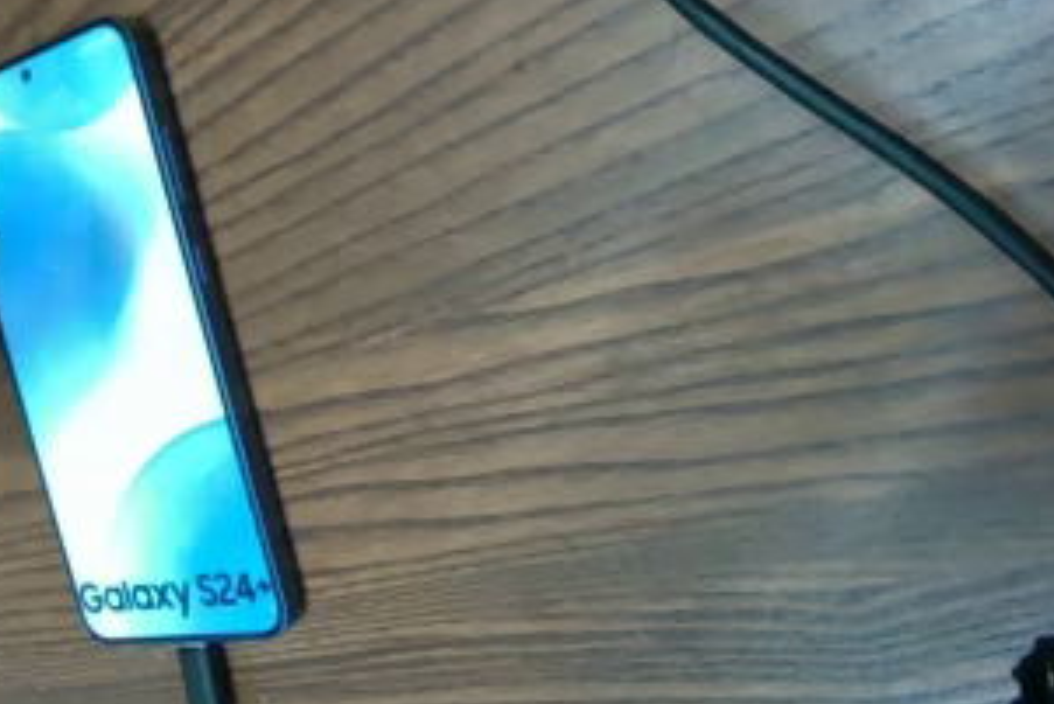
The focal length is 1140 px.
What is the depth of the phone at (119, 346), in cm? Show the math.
True size: about 15.6 cm
Endpoints: (40, 52), (199, 640)
Apparent size = sqrt((199 - 40)^2 + (640 - 52)^2) = 609 px
Distance from the camera = focal length * true size / apparent size = 1140 * 15.6 / 609 = 29.2 cm
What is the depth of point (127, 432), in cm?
29.7
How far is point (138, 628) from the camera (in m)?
0.309
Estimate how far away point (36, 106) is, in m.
0.289
